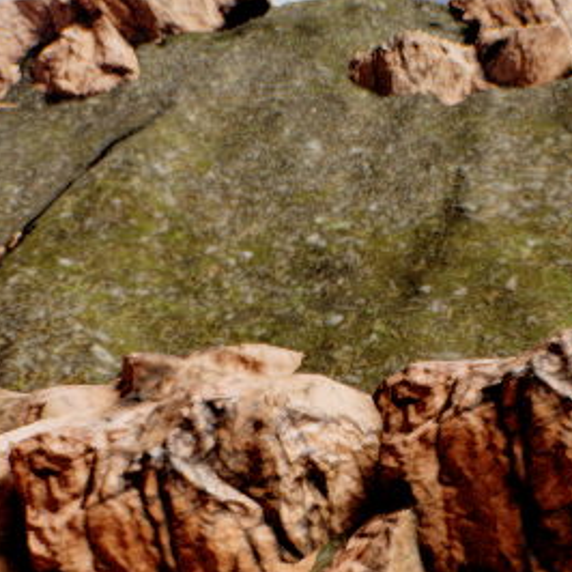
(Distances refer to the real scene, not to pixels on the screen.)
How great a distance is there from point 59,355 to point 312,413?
81.1ft

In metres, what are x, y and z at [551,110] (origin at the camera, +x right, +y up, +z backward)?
(25.69, 16.25, -68.81)

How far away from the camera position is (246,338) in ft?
164

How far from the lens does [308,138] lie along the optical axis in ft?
250

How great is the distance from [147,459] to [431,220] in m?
34.4

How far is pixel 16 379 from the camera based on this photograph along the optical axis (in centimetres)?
4806

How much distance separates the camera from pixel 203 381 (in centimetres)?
4089

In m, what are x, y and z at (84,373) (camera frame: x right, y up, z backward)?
(-13.22, -6.10, -47.42)

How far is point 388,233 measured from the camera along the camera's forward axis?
188 ft

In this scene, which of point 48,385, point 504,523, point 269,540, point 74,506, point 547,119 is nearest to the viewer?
point 504,523

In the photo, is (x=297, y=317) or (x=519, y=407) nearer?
(x=519, y=407)

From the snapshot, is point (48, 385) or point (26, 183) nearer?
point (48, 385)

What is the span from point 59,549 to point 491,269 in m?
32.3

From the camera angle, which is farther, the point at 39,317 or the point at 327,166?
the point at 327,166

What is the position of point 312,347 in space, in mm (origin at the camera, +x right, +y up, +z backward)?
(1888, -4227, -46019)

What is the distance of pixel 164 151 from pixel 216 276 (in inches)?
852

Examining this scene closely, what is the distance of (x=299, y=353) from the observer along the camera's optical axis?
45.4 metres

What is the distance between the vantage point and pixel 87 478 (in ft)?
103

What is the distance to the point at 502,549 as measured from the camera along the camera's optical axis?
23918 mm

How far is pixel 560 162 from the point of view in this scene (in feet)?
198

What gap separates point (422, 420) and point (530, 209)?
2931 centimetres

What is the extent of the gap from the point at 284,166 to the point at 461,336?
1382 inches

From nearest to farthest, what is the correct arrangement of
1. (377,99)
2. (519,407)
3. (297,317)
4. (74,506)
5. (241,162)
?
1. (519,407)
2. (74,506)
3. (297,317)
4. (241,162)
5. (377,99)
